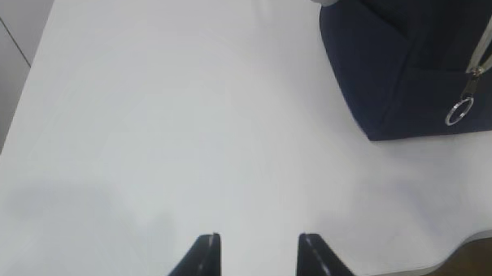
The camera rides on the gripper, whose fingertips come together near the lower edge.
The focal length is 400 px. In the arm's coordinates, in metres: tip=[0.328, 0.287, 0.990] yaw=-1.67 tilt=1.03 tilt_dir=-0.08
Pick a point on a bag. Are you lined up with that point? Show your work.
Bag: at (416, 45)
Spot straight below the gripper: below the picture
Offset right in the picture ≈ 0.123 m
Offset up in the picture ≈ 0.220 m
Picture right, in the arm's axes = (cos(yaw), sin(yaw)) = (cos(-1.67), sin(-1.67)) = (-0.099, -0.995)
Picture up, in the arm's axes = (-sin(yaw), cos(yaw)) = (0.995, -0.099)
Move = offset right × picture right + offset up × picture up = 0.123 × (-0.099, -0.995) + 0.220 × (0.995, -0.099) = (0.207, -0.144) m
New position = tip + move = (0.328, 0.287) + (0.207, -0.144) = (0.535, 0.143) m
Length of the move = √(0.207² + (-0.144)²) = 0.252 m
Lined up (within 0.02 m)? 0.252 ≥ 0.02, so no
